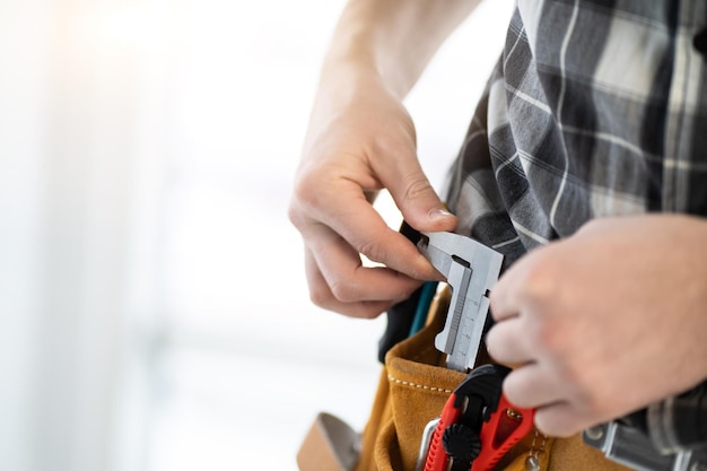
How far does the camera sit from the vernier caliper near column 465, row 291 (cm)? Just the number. 74.9
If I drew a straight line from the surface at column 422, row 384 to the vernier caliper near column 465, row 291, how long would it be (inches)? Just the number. 2.7
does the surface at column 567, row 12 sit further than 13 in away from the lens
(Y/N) Y.
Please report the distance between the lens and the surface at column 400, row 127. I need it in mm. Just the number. 839
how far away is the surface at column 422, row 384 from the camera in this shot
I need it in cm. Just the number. 76.7
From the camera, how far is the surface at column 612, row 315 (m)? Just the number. 0.597
